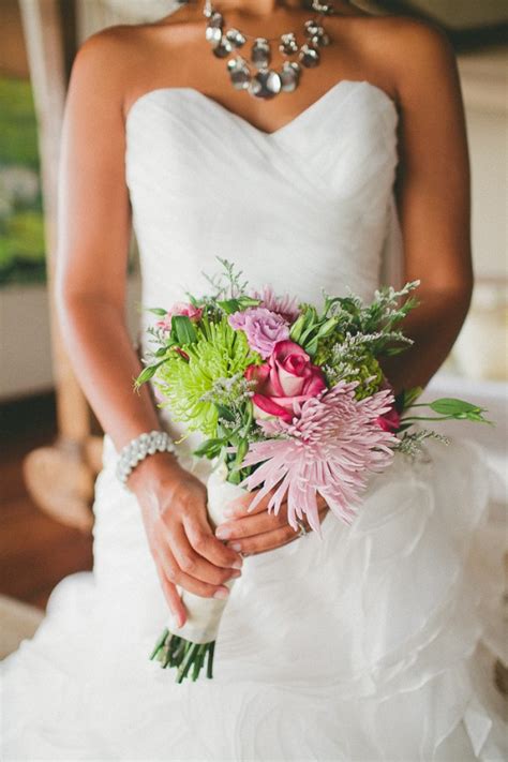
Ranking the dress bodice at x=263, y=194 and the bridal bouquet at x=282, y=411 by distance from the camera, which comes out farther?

the dress bodice

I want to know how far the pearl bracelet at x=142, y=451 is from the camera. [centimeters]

103.1cm

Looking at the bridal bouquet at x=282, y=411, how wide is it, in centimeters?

23.3cm

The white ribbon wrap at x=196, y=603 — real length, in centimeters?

16.3cm

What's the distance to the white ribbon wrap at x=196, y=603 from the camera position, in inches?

38.3in

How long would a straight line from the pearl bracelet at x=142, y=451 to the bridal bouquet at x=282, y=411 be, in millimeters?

230mm

